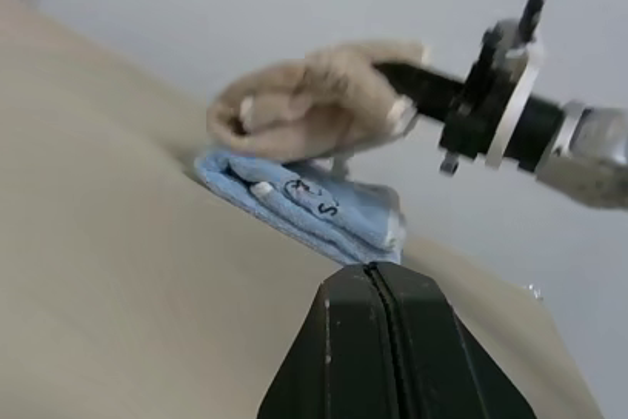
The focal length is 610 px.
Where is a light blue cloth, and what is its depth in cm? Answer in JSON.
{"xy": [351, 222], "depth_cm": 41.5}
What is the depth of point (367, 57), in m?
0.41
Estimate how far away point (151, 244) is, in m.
0.30
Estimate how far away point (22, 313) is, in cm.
20.0
